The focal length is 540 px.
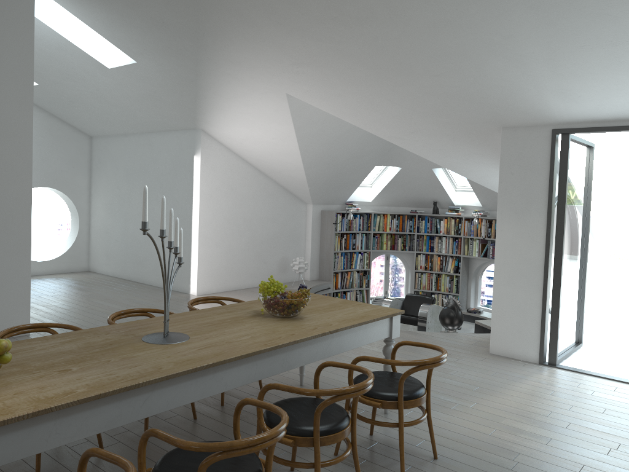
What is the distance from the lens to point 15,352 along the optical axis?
2748 mm

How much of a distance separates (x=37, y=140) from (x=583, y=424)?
31.3ft

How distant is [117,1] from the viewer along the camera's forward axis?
575 centimetres

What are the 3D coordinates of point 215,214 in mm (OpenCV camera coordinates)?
(-1601, -88, 8785)

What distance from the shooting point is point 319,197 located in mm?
10272

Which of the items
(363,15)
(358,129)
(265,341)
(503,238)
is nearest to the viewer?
(265,341)

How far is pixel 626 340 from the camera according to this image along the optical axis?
266 inches

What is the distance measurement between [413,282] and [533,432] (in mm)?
7186

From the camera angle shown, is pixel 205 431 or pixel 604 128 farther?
pixel 604 128

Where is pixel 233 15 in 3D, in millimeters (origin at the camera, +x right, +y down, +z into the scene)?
(-803, -2010, 5369)

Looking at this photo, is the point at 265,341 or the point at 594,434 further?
the point at 594,434

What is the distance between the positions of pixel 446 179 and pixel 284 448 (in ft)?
26.0

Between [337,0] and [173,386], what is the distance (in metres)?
3.53

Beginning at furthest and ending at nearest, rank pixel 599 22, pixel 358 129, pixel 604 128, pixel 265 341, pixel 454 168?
1. pixel 358 129
2. pixel 454 168
3. pixel 604 128
4. pixel 599 22
5. pixel 265 341

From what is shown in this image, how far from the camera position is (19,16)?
5.74 meters

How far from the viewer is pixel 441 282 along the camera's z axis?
10961 mm

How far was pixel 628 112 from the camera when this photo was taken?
4970mm

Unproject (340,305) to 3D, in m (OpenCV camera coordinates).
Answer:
(0.20, 0.67, 4.26)

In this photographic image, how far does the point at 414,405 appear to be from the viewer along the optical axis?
3253mm

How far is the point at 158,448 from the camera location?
3.47 meters

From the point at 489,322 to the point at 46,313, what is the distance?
588cm

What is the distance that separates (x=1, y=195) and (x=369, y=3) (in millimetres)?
4204

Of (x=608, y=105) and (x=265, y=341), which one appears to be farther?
(x=608, y=105)
